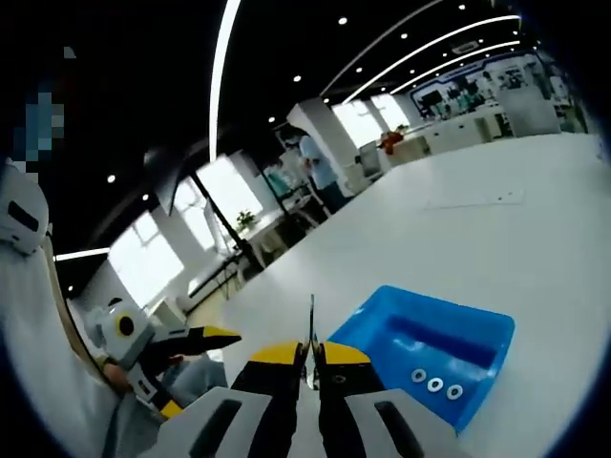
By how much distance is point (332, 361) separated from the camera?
3.14 inches

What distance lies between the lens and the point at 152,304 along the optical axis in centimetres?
314.0

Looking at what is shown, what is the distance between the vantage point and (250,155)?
169.9 cm

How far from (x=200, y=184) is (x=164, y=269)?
3534 mm

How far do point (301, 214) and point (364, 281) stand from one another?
6.429 feet

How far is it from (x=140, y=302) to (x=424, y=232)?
4.764m

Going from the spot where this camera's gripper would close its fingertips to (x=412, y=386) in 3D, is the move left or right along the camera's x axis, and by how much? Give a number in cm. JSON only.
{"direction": "right", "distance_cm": 9.7}

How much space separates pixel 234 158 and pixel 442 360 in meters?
4.460

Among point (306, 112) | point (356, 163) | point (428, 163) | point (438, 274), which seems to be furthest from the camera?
point (306, 112)

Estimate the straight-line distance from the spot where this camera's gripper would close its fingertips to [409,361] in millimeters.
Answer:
128

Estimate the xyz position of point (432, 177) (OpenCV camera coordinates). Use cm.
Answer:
(42.6, -22.4, 56.6)

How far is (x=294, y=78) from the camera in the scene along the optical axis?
2.579 meters

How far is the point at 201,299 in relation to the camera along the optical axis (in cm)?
363.8

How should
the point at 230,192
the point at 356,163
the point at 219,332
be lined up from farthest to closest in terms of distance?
1. the point at 230,192
2. the point at 356,163
3. the point at 219,332

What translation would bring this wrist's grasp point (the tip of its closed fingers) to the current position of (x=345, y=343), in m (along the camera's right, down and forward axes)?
(0.038, 0.050, 0.079)

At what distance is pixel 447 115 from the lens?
3186mm

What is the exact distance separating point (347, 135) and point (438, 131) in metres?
2.304

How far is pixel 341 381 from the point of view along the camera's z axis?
0.207 ft

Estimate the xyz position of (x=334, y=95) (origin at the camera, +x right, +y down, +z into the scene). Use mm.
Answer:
(654, -3617, 3945)

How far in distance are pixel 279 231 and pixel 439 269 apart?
258.1 centimetres

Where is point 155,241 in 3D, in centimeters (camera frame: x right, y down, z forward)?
(-307.1, -3.2, 321.3)

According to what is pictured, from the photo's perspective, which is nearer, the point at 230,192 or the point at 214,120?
the point at 214,120

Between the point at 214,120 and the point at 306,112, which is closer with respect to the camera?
the point at 214,120

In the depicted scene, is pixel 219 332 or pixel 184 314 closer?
pixel 219 332

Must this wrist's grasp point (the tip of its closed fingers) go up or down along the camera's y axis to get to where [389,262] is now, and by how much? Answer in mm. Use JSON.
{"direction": "up", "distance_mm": 26}

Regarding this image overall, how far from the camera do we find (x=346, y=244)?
0.532 m

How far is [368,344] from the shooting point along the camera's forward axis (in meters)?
0.214
